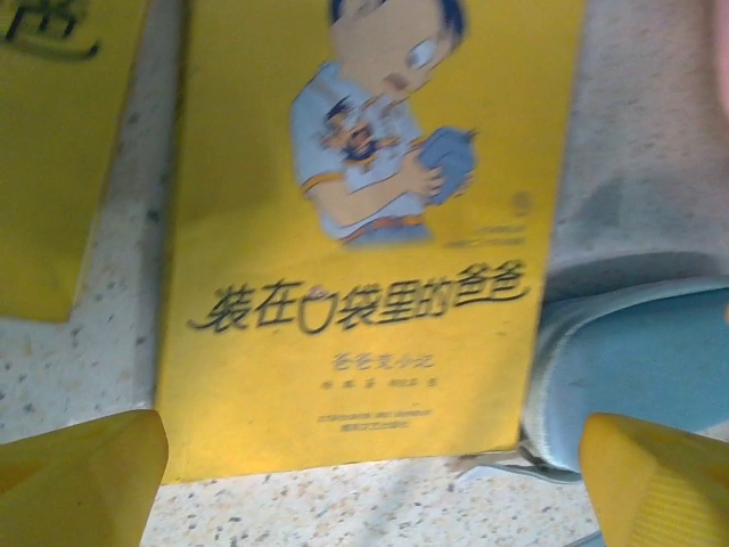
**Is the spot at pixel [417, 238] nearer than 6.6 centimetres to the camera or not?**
No

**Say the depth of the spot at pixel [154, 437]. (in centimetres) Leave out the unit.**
9.0

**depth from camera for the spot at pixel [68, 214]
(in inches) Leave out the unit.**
4.4

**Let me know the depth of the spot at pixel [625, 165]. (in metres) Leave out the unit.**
0.224

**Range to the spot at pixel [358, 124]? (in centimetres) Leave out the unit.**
14.6

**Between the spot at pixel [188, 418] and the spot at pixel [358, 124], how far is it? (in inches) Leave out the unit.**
4.3

